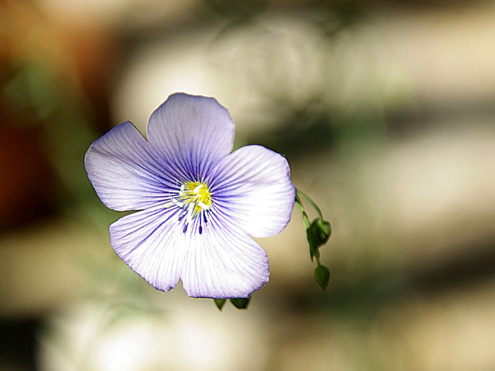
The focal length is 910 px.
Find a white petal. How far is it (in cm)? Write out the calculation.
Location: (254, 190)
Edge pixels: (235, 151), (276, 233)
Apparent size = √((276 − 235)² + (233 − 151)²) = 92 px
Actual size ≈ 1.2 cm
Depth = focal length × actual size ÷ apparent size = 910 × 1.2 ÷ 92 = 11.9 cm
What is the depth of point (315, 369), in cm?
22.5
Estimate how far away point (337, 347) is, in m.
0.22
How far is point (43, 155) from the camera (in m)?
0.22
